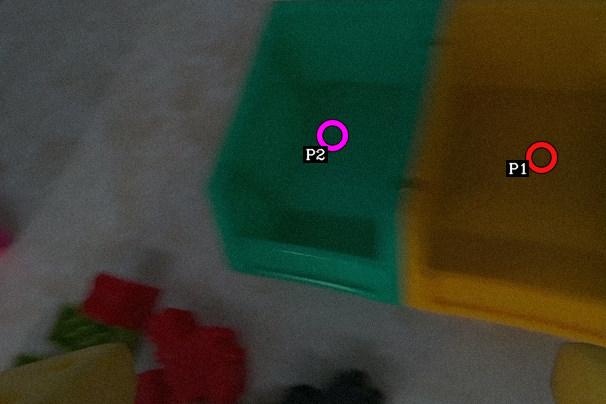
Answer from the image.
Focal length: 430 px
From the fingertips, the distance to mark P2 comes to 26 centimetres.
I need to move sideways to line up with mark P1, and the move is 13 centimetres to the right.
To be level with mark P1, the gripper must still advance 20 centimetres.
